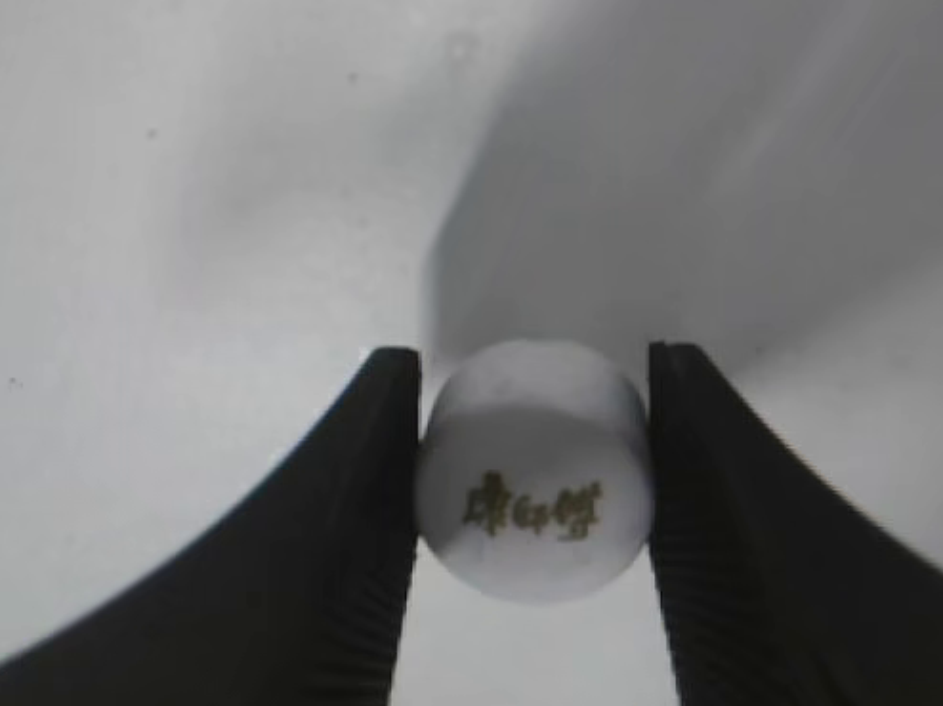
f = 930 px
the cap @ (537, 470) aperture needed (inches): 1.0
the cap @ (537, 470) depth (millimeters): 104
